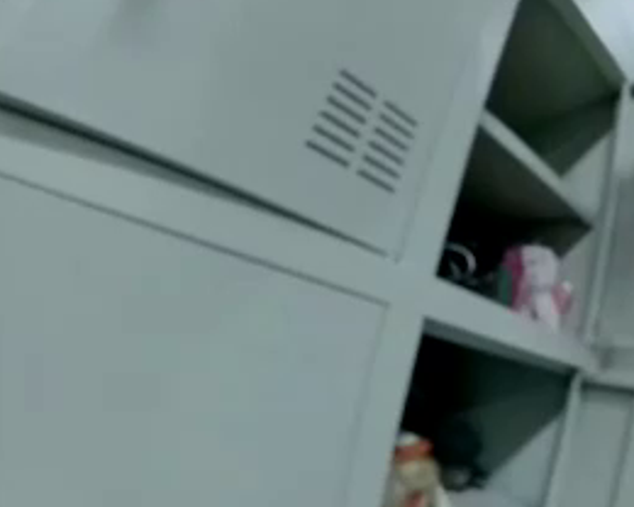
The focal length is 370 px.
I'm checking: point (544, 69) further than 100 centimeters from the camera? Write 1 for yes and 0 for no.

0

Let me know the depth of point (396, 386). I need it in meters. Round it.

The camera is separated from point (396, 386) by 0.24 meters.

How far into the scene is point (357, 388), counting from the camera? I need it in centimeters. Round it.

In camera coordinates, point (357, 388) has a depth of 23 centimeters.

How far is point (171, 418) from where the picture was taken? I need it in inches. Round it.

Looking through the camera, point (171, 418) is about 8 inches away.

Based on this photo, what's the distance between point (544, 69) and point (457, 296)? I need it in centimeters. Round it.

Straight-line distance, point (544, 69) to point (457, 296): 47 centimeters.

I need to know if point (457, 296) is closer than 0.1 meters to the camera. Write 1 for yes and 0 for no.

0

